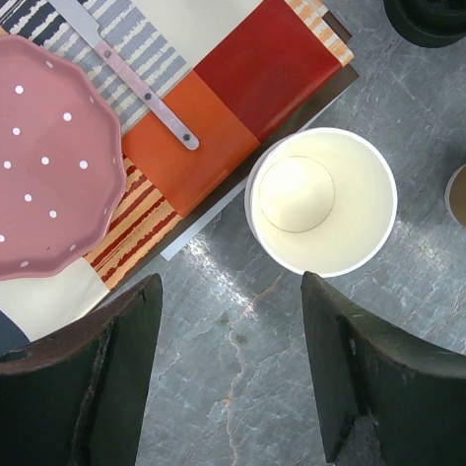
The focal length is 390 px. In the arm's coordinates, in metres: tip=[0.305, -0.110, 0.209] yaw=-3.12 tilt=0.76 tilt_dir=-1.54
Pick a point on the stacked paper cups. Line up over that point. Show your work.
Stacked paper cups: pixel (320, 202)
Going straight down, the gripper lands at: (235, 225)
Offset right in the image ≈ 0.069 m
Offset up in the image ≈ 0.022 m
Image right, in the arm's axes = (cos(yaw), sin(yaw)) = (cos(-3.12), sin(-3.12)) = (-1.000, -0.022)
Image up, in the arm's axes = (-sin(yaw), cos(yaw)) = (0.022, -1.000)
Move = offset right * image right + offset up * image up = 0.069 * (-1.000, -0.022) + 0.022 * (0.022, -1.000) = (-0.069, -0.024) m
New position = tip + move = (0.305, -0.110) + (-0.069, -0.024) = (0.236, -0.134) m
Length of the move = sqrt((-0.069)^2 + (-0.024)^2) = 0.073 m
Lined up already (within 0.02 m)? 0.073 >= 0.02, so no
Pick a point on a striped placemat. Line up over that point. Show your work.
Striped placemat: pixel (239, 82)
Going straight down, the gripper lands at: (235, 225)
Offset right in the image ≈ 0.005 m
Offset up in the image ≈ 0.122 m
Image right, in the arm's axes = (cos(yaw), sin(yaw)) = (cos(-3.12), sin(-3.12)) = (-1.000, -0.022)
Image up, in the arm's axes = (-sin(yaw), cos(yaw)) = (0.022, -1.000)
Move = offset right * image right + offset up * image up = 0.005 * (-1.000, -0.022) + 0.122 * (0.022, -1.000) = (-0.002, -0.122) m
New position = tip + move = (0.305, -0.110) + (-0.002, -0.122) = (0.303, -0.232) m
Length of the move = sqrt((-0.002)^2 + (-0.122)^2) = 0.122 m
Lined up already (within 0.02 m)? 0.122 >= 0.02, so no
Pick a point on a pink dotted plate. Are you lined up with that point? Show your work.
Pink dotted plate: pixel (8, 156)
Going straight down, the gripper lands at: (235, 225)
Offset right in the image ≈ -0.191 m
Offset up in the image ≈ 0.061 m
Image right, in the arm's axes = (cos(yaw), sin(yaw)) = (cos(-3.12), sin(-3.12)) = (-1.000, -0.022)
Image up, in the arm's axes = (-sin(yaw), cos(yaw)) = (0.022, -1.000)
Move = offset right * image right + offset up * image up = -0.191 * (-1.000, -0.022) + 0.061 * (0.022, -1.000) = (0.192, -0.057) m
New position = tip + move = (0.305, -0.110) + (0.192, -0.057) = (0.497, -0.167) m
Length of the move = sqrt(0.192^2 + (-0.057)^2) = 0.200 m
Lined up (within 0.02 m)? 0.200 >= 0.02, so no
